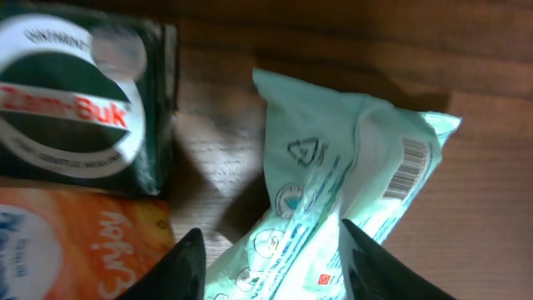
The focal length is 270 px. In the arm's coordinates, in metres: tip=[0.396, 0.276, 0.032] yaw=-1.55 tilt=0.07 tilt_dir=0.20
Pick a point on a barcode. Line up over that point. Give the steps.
Barcode: pixel (410, 172)
Where the gripper would land: (264, 223)
Gap right in the picture ≈ 0.053 m
Gap up in the picture ≈ 0.023 m
Picture right, in the arm's axes = (cos(yaw), sin(yaw)) = (cos(-1.55), sin(-1.55)) = (0.021, -1.000)
Picture up, in the arm's axes = (-sin(yaw), cos(yaw)) = (1.000, 0.021)
Move = gap right · picture right + gap up · picture up = 0.053 · (0.021, -1.000) + 0.023 · (1.000, 0.021) = (0.024, -0.053) m
Goal = tip + move = (0.396, 0.276) + (0.024, -0.053) = (0.420, 0.223) m
Length of the move = √(0.024² + (-0.053)²) = 0.058 m
Lined up already (within 0.02 m)? 0.058 ≥ 0.02, so no
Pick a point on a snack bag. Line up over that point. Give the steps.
Snack bag: pixel (86, 240)
Where the gripper would land: (264, 223)
Gap right in the picture ≈ -0.059 m
Gap up in the picture ≈ 0.006 m, ignoring height (the point only appears below the landing spot because of the viewpoint)
Picture right, in the arm's axes = (cos(yaw), sin(yaw)) = (cos(-1.55), sin(-1.55)) = (0.021, -1.000)
Picture up, in the arm's axes = (-sin(yaw), cos(yaw)) = (1.000, 0.021)
Move = gap right · picture right + gap up · picture up = -0.059 · (0.021, -1.000) + 0.006 · (1.000, 0.021) = (0.005, 0.059) m
Goal = tip + move = (0.396, 0.276) + (0.005, 0.059) = (0.401, 0.335) m
Length of the move = √(0.005² + 0.059²) = 0.059 m
Lined up already (within 0.02 m)? 0.059 ≥ 0.02, so no
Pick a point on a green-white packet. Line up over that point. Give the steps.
Green-white packet: pixel (354, 157)
Where the gripper would land: (264, 223)
Gap right in the picture ≈ 0.034 m
Gap up in the picture ≈ 0.027 m
Picture right, in the arm's axes = (cos(yaw), sin(yaw)) = (cos(-1.55), sin(-1.55)) = (0.021, -1.000)
Picture up, in the arm's axes = (-sin(yaw), cos(yaw)) = (1.000, 0.021)
Move = gap right · picture right + gap up · picture up = 0.034 · (0.021, -1.000) + 0.027 · (1.000, 0.021) = (0.028, -0.033) m
Goal = tip + move = (0.396, 0.276) + (0.028, -0.033) = (0.424, 0.243) m
Length of the move = √(0.028² + (-0.033)²) = 0.043 m
Lined up already (within 0.02 m)? 0.043 ≥ 0.02, so no
